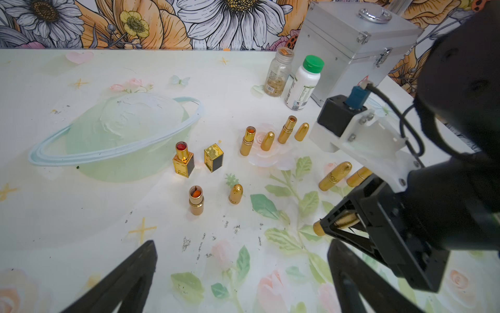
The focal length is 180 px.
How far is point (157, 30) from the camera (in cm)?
47.4
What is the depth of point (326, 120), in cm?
17.4
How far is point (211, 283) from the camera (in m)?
0.217
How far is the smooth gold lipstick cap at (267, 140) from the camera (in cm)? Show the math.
Actual size ≈ 3.9 cm
Edges: (263, 150), (272, 131)
Apparent size = √((272 − 263)² + (150 − 131)²) = 21 px
Depth = focal length × actual size / apparent size = 180 × 3.9 / 21 = 33.4 cm
